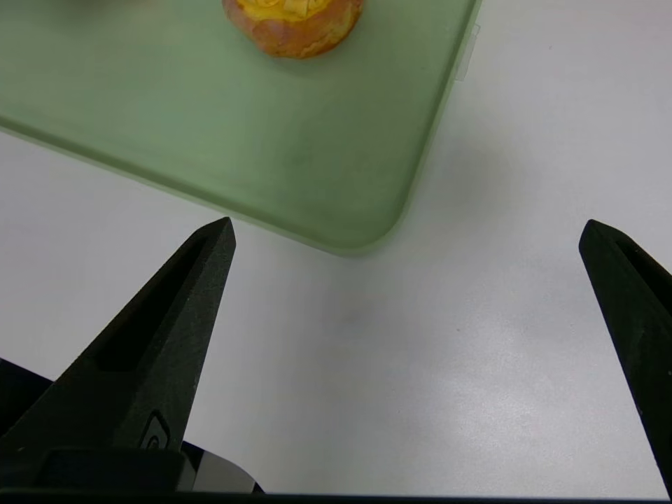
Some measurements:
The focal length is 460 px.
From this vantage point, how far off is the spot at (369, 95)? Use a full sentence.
As far as I can tell, the spot at (369, 95) is 25.2 centimetres from the camera.
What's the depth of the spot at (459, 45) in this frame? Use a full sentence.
The camera sees the spot at (459, 45) at a depth of 24.1 centimetres.
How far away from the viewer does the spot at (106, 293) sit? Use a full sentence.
Looking through the camera, the spot at (106, 293) is about 29.2 centimetres away.
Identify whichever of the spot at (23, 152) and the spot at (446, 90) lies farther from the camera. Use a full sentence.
Comparing how far the spot at (23, 152) and the spot at (446, 90) are from the camera, the farther is the spot at (23, 152).
